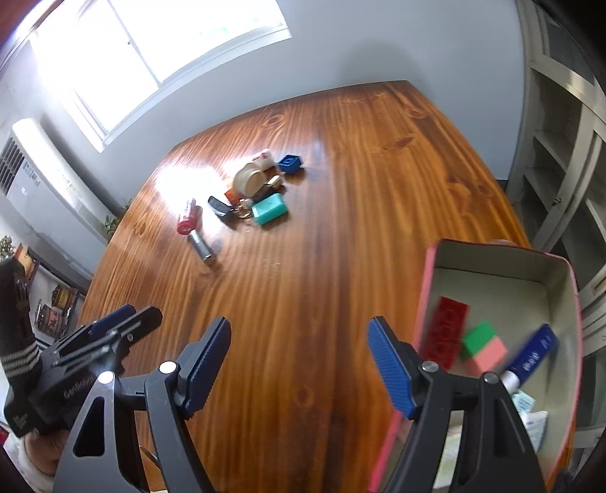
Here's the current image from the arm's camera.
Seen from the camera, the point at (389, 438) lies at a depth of 116 millimetres.
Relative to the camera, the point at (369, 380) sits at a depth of 192 millimetres.
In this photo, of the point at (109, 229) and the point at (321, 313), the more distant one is the point at (109, 229).
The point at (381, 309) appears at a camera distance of 226 millimetres.
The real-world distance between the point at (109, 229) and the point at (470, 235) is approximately 1685 millimetres.
